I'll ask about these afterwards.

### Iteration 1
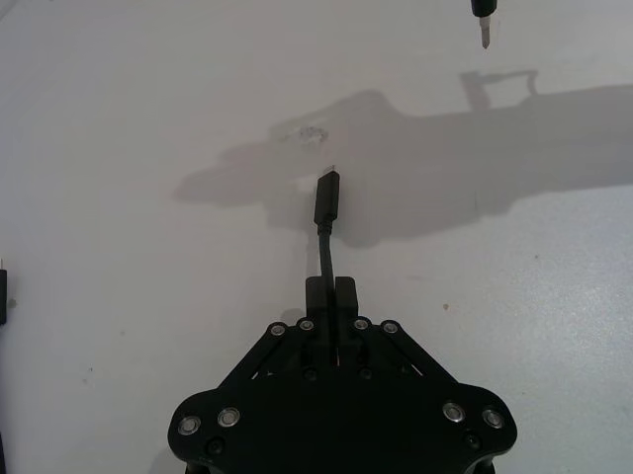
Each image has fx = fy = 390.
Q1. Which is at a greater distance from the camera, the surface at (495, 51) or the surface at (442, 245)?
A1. The surface at (495, 51).

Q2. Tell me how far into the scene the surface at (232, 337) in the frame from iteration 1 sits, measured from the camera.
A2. About 17.2 centimeters.


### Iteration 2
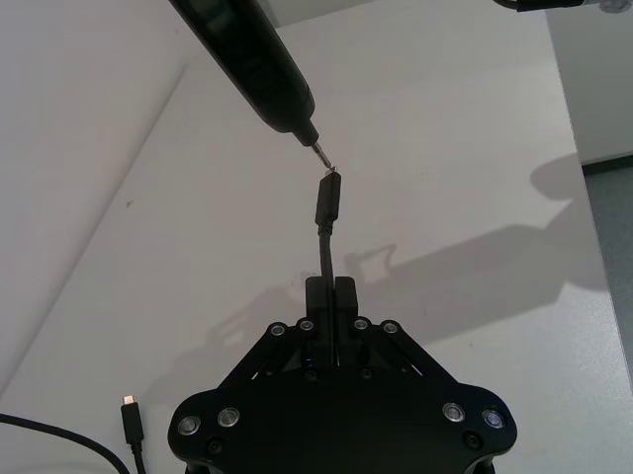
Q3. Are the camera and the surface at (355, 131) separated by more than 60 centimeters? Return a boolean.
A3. False

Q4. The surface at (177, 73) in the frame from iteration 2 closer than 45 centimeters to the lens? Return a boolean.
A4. False


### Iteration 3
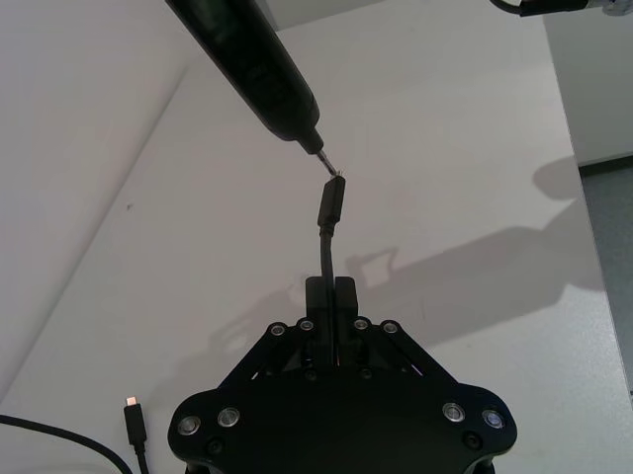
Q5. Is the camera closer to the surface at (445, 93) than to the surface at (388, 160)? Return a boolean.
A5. False

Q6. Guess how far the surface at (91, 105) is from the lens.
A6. About 52.4 centimeters.

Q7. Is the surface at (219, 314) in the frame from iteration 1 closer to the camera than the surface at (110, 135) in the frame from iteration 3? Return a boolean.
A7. True

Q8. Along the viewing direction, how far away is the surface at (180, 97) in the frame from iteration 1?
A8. About 25.3 centimeters.

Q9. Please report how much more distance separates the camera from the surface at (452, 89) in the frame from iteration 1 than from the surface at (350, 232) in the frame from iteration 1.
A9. About 6.1 centimeters.

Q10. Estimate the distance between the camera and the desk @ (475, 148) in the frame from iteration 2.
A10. About 39.2 centimeters.

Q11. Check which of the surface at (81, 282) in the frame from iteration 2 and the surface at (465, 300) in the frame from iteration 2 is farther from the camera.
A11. The surface at (81, 282) in the frame from iteration 2.

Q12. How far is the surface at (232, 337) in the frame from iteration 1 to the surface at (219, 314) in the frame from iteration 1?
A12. About 1.3 centimeters.

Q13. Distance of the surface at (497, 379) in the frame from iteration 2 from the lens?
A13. About 24.3 centimeters.

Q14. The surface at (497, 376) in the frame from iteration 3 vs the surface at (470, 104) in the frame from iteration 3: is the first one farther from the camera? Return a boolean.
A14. False

